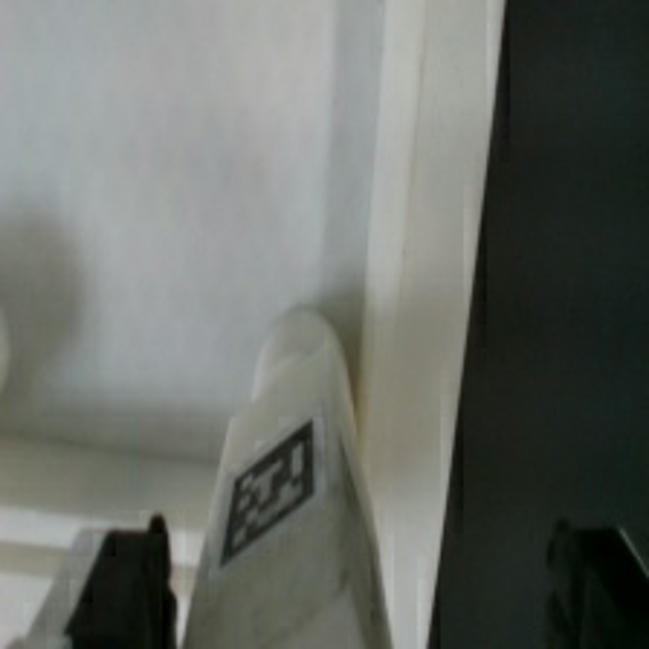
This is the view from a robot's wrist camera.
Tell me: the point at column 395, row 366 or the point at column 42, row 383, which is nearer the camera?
the point at column 395, row 366

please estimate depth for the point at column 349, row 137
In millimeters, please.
around 147 millimeters

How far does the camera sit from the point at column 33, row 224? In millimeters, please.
around 146 millimeters

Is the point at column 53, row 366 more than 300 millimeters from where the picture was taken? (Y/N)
N

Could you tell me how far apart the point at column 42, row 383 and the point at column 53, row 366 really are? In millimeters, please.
around 6 millimeters

